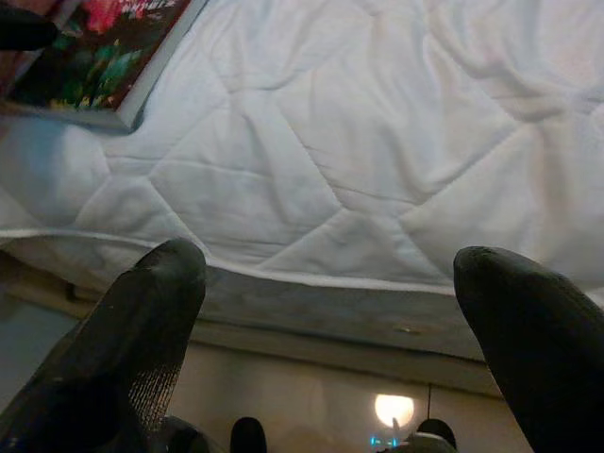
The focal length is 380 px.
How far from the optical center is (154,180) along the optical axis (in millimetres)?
277

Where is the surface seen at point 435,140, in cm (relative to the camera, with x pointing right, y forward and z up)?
(7.3, 20.9, 4.6)

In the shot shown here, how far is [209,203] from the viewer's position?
266mm

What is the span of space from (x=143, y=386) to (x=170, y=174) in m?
0.227

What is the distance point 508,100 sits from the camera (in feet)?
0.655

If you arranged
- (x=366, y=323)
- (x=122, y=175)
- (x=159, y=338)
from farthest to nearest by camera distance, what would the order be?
(x=366, y=323) > (x=122, y=175) > (x=159, y=338)

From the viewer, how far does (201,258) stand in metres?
0.100

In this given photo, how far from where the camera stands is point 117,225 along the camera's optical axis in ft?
1.000

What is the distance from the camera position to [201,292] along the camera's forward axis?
0.098 m

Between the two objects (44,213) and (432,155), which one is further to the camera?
(44,213)

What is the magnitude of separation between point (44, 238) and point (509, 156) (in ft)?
1.239

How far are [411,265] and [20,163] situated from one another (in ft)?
1.048

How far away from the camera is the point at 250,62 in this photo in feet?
0.847

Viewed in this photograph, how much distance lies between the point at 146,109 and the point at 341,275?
0.181 meters

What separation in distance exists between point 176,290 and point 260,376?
78.5 cm

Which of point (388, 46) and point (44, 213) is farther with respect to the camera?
point (44, 213)

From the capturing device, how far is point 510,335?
0.078 meters

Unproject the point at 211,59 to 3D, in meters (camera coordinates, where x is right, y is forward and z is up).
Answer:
(-0.062, 0.270, 0.116)

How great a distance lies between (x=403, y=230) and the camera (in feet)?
0.723

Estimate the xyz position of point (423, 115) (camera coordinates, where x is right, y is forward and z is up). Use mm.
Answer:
(68, 213, 60)

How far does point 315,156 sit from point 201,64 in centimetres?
11.4

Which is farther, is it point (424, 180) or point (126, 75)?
point (126, 75)

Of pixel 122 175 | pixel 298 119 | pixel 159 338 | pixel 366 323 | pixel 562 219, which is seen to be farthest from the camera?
pixel 366 323
